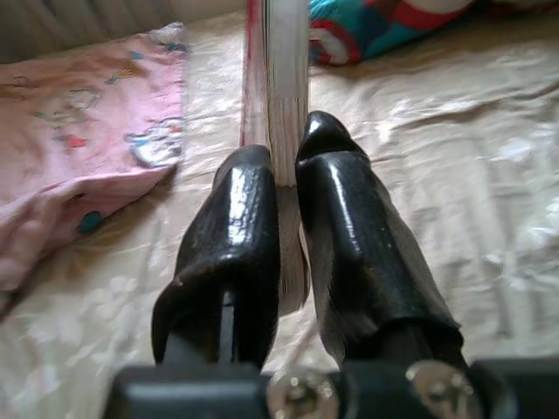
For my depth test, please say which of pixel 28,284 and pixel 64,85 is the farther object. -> pixel 64,85
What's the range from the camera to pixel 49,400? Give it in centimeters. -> 42.9
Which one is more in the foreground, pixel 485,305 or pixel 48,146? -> pixel 485,305
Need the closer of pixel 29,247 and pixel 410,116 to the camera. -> pixel 29,247
